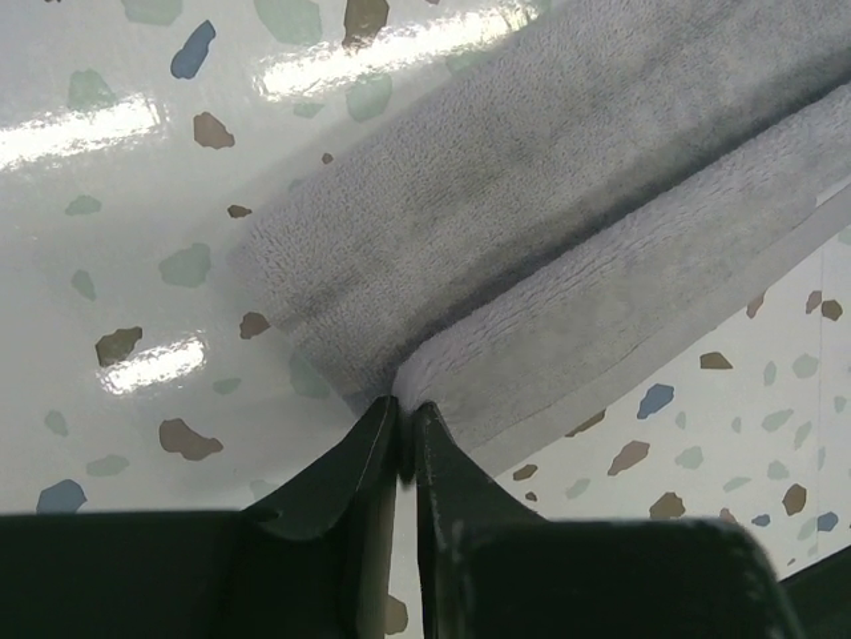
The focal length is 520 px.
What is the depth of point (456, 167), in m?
0.16
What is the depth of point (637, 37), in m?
0.16
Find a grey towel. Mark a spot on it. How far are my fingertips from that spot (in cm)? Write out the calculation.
Where the fingertips would meet: pixel (405, 409), depth ≈ 14.8 cm
Grey towel: pixel (613, 99), depth ≈ 16.4 cm
Forward = object depth - fingertip depth = 16.4 - 14.8 = 1.6 cm
Right of the fingertips ≈ 6.5 cm
Down from the fingertips ≈ -9.6 cm
Distance = √(forward² + right² + down²) = √(1.6² + 6.5² + (-9.6)²) = 11.7 cm
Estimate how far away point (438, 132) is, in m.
0.15
